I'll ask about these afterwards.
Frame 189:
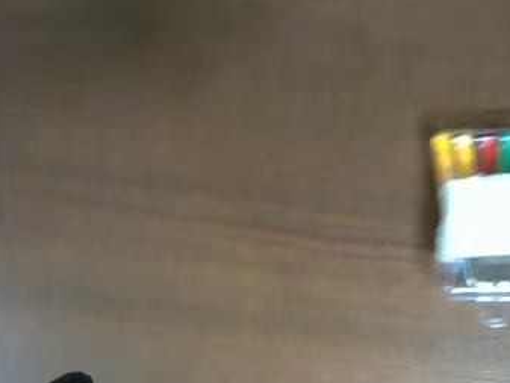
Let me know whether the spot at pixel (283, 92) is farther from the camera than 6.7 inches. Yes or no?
Yes
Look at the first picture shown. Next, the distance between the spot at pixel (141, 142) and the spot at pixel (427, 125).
~8.1 inches
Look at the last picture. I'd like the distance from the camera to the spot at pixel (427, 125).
~13.1 inches
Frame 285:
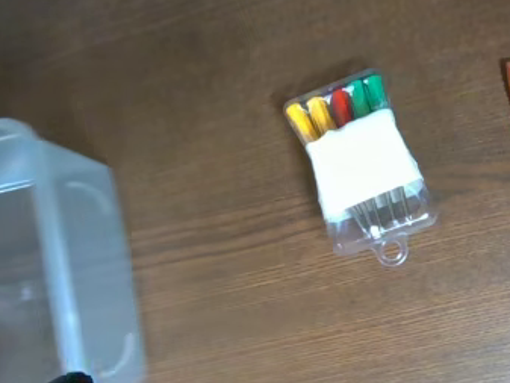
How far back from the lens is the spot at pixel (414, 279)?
~12.7 inches
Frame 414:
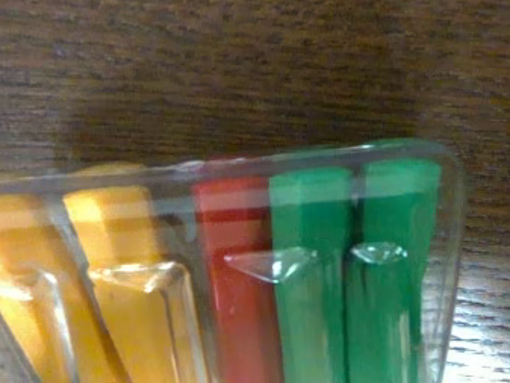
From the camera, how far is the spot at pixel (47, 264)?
~2.9 inches
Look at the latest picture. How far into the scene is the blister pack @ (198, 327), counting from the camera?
~2.8 inches
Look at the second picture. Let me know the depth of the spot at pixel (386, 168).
~11.8 inches
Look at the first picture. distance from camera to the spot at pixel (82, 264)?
~14.7 inches
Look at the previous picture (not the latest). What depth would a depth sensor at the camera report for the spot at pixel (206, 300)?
~14.2 inches
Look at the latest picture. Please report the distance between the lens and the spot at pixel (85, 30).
~3.2 inches
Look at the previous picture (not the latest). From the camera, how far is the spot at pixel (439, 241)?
~12.6 inches
